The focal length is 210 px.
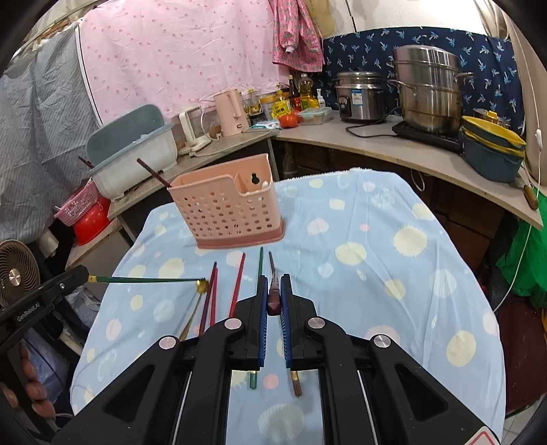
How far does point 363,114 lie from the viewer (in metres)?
0.82

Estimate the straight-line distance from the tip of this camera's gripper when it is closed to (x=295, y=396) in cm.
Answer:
15.7

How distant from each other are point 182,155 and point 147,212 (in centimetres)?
36.3

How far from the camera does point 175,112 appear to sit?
2.909ft

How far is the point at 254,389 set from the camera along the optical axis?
0.20 meters

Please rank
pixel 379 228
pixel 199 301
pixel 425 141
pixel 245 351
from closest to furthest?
pixel 245 351 → pixel 199 301 → pixel 379 228 → pixel 425 141

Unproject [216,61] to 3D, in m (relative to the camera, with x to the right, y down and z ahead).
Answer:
(-0.332, -0.951, 0.884)

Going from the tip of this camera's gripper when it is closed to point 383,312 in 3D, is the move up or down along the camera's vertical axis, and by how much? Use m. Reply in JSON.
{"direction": "down", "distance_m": 0.069}

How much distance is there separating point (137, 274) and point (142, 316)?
125 mm

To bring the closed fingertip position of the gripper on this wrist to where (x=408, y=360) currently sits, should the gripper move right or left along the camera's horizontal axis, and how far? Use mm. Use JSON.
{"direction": "right", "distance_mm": 41}

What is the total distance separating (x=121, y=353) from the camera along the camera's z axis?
0.809ft

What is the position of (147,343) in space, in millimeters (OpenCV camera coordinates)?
(-208, 184, 265)

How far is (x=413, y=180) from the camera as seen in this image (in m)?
0.55

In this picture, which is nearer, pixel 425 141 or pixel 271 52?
pixel 425 141

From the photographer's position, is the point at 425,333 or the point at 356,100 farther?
the point at 356,100

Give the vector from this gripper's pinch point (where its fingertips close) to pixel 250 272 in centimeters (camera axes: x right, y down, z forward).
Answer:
(-4.3, 3.3, 21.9)

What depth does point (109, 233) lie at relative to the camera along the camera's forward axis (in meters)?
0.67

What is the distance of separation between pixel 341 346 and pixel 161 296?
1.232 ft

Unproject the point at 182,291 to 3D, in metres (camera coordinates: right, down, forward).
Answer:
(-0.166, 0.109, 0.345)

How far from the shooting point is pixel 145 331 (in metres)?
0.28

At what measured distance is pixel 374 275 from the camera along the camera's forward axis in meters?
0.28

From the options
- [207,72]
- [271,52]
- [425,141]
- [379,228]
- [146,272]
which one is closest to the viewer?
[379,228]

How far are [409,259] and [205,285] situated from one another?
33.3 centimetres

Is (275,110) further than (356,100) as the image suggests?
Yes

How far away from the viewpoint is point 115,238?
68.7 cm

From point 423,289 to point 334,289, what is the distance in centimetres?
13.1

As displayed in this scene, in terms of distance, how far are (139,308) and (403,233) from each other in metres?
0.50
